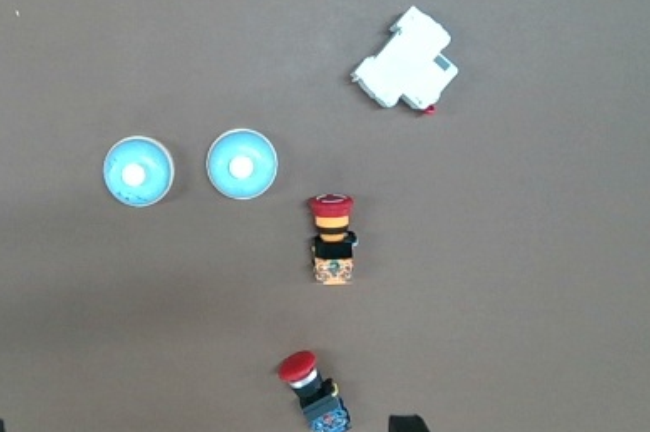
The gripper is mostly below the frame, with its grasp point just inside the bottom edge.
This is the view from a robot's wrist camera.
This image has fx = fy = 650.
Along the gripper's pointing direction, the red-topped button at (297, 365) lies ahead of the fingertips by 42 centimetres.
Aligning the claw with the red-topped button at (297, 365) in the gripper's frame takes 7 centimetres right and 15 centimetres down.
